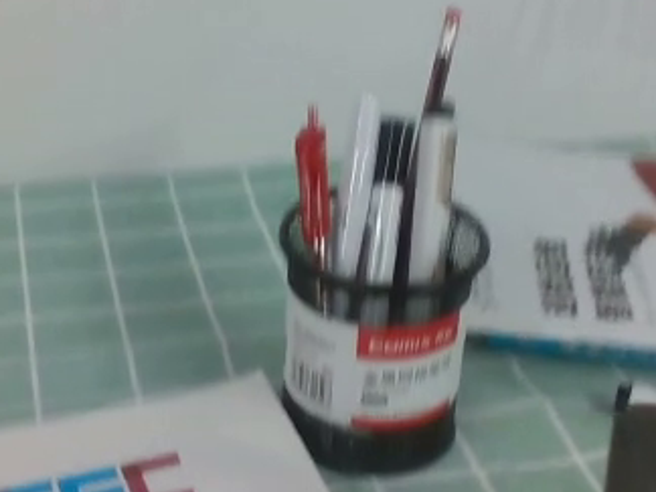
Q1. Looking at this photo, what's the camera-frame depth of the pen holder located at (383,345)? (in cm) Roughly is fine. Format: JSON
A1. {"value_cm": 55}

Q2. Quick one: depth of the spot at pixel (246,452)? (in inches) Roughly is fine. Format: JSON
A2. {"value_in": 22}

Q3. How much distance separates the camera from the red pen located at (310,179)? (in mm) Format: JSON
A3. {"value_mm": 541}

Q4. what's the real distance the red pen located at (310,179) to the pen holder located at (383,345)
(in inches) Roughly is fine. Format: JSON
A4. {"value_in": 3}

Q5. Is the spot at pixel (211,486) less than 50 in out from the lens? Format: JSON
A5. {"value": true}

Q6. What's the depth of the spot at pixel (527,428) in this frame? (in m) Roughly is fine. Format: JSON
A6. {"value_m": 0.63}

